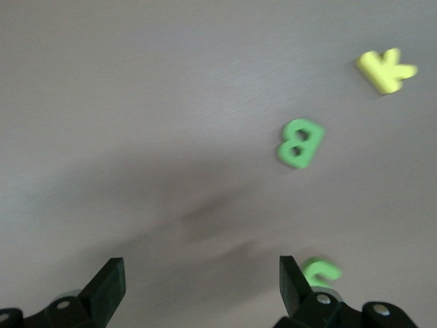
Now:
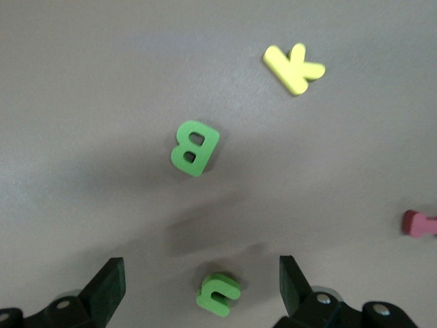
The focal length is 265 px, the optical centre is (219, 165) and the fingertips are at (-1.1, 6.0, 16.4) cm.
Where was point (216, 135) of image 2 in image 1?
[321, 131]
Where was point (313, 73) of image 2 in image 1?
[405, 74]
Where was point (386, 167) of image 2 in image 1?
out of view
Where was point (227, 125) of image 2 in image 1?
[326, 122]
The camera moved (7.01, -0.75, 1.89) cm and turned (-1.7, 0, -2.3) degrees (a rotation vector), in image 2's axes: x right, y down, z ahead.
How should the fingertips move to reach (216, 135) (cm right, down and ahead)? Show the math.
In image 1: (321, 131)
Lens distortion: small
Without the rotation = (321, 131) rotated by (1.7, 0, 2.3) degrees = (323, 127)
Parallax in x = 323 − 216 = 107 px
Pixels from centre = 323 − 219 = 104 px
Depth = (focal length × move right − pixels from centre × move ahead) ÷ parallax = (265 × 7.01 − 104 × 1.89) ÷ 107 = (1857.65 − 196.56) ÷ 107 = 1661.09 ÷ 107 = 15.5 cm
Right of the camera = (x − centre x) × depth ÷ focal length = (216 − 219) × 15.5 ÷ 265 = -0.2 cm
Down from the camera = (y − centre y) × depth ÷ focal length = (135 − 165) × 15.5 ÷ 265 = -1.8 cm
Offset = (right, down, depth) − fingertips = (-0.2, -1.8, 15.5) − (-1.1, 6.0, 16.4) = (0.9, -7.8, -0.9) cm
Between the fingers? no
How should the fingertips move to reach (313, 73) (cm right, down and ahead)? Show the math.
In image 1: (405, 74)
Lens distortion: small
Without the rotation = (405, 74) rotated by (1.7, 0, 2.3) degrees = (411, 73)
Parallax in x = 411 − 313 = 98 px
Pixels from centre = 411 − 219 = 192 px
Depth = (focal length × move right − pixels from centre × move ahead) ÷ parallax = (265 × 7.01 − 192 × 1.89) ÷ 98 = (1857.65 − 362.88) ÷ 98 = 1494.77 ÷ 98 = 15.3 cm
Right of the camera = (x − centre x) × depth ÷ focal length = (313 − 219) × 15.3 ÷ 265 = 5.4 cm
Down from the camera = (y − centre y) × depth ÷ focal length = (73 − 165) × 15.3 ÷ 265 = -5.3 cm
Offset = (right, down, depth) − fingertips = (5.4, -5.3, 15.3) − (-1.1, 6.0, 16.4) = (6.5, -11.3, -1.1) cm
Between the fingers? no
